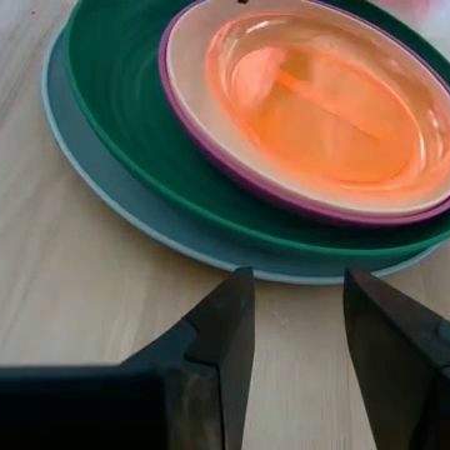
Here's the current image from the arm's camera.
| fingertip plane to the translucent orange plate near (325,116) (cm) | 14.7 |
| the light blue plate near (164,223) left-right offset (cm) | left 5.1 |
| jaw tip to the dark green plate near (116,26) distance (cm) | 19.8 |
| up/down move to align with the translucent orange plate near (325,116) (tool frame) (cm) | up 3.2 |
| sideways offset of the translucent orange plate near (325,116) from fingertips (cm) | right 2.8 |
